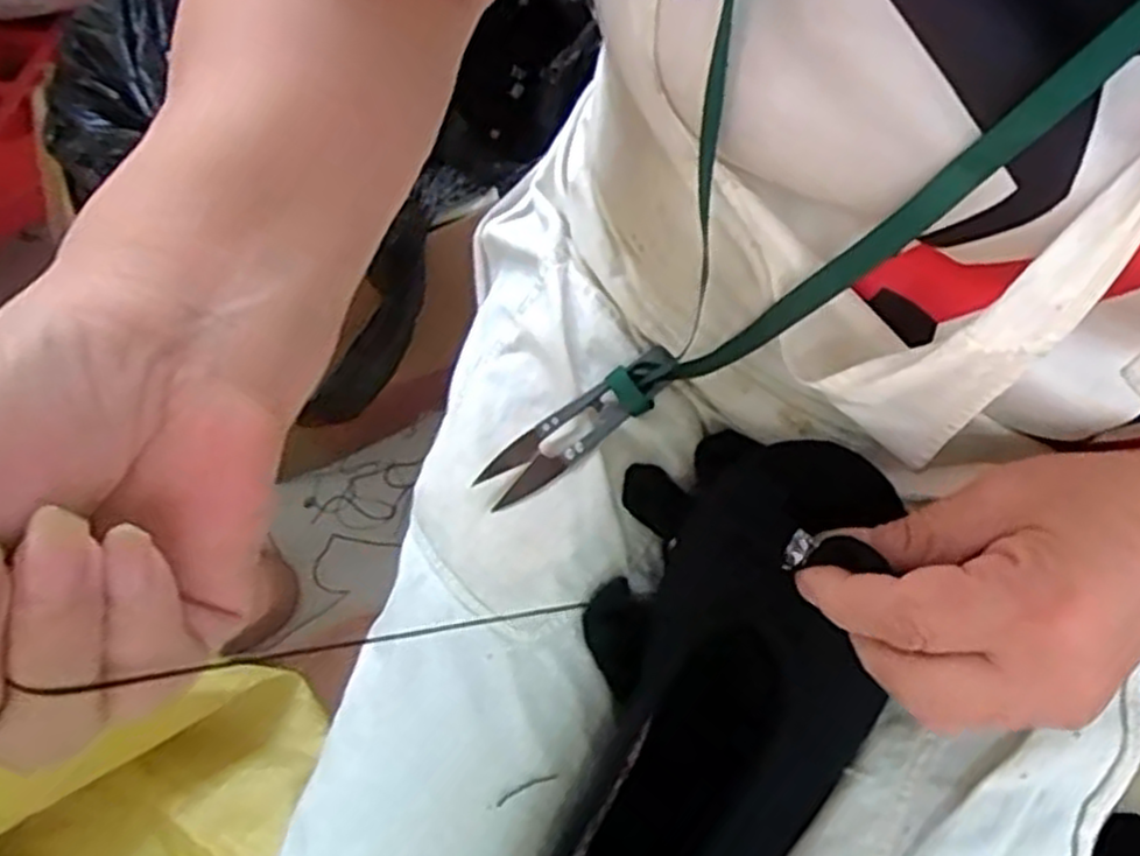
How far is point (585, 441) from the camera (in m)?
0.376
